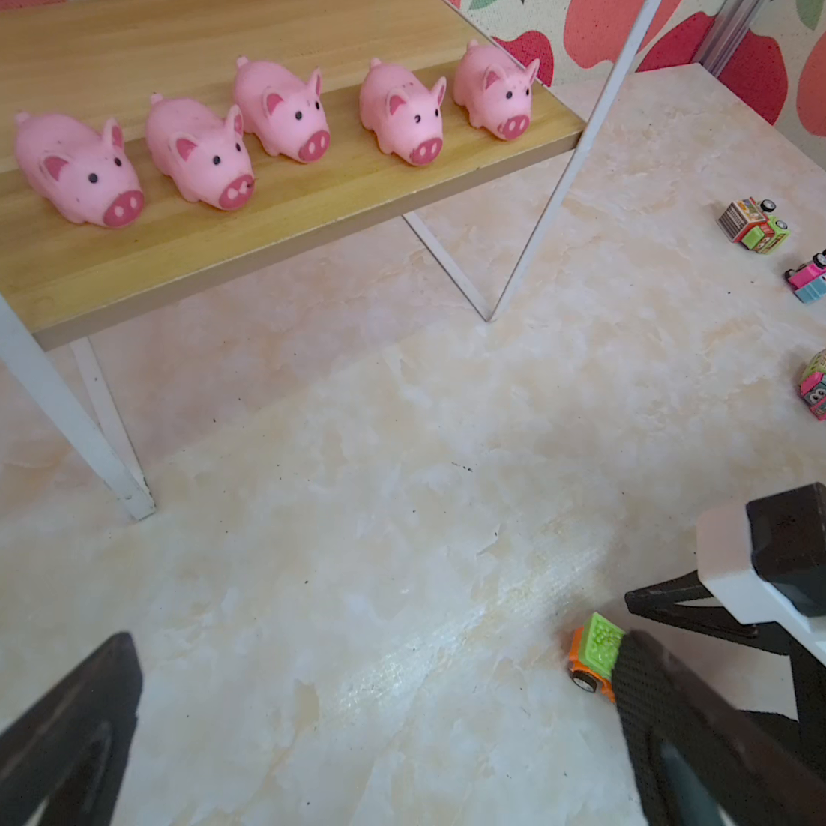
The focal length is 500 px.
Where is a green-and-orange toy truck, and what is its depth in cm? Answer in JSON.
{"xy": [597, 639], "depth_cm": 27.2}
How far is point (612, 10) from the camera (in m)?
0.60
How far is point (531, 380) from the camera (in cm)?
38.8
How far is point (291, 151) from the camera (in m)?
0.22
